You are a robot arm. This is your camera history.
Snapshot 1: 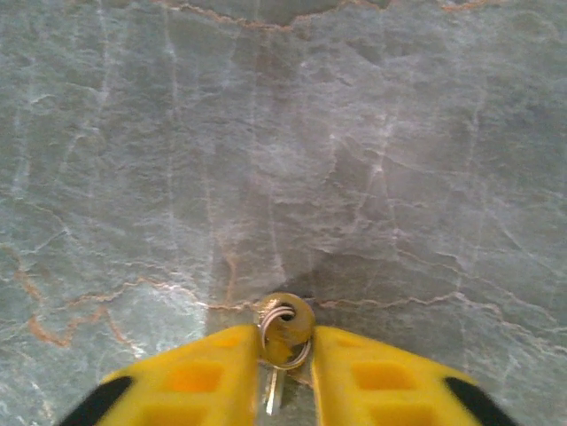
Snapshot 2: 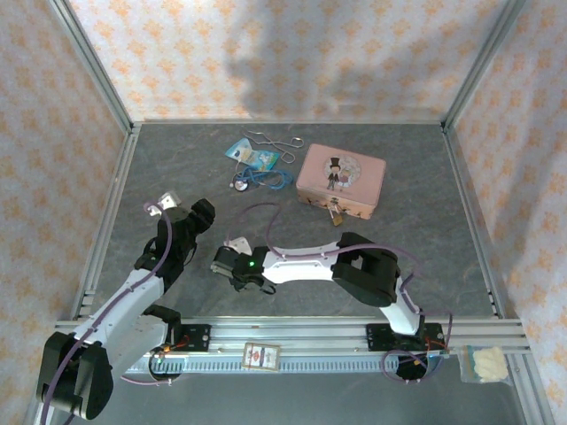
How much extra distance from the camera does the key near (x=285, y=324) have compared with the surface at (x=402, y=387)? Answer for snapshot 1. Roughly 0.026 metres.
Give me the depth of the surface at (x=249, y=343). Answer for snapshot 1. Depth: 0.078 metres.
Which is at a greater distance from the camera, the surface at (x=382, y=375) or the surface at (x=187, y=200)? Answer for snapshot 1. Looks like the surface at (x=187, y=200).
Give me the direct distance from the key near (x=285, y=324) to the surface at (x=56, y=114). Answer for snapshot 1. My estimate is 0.087 metres.
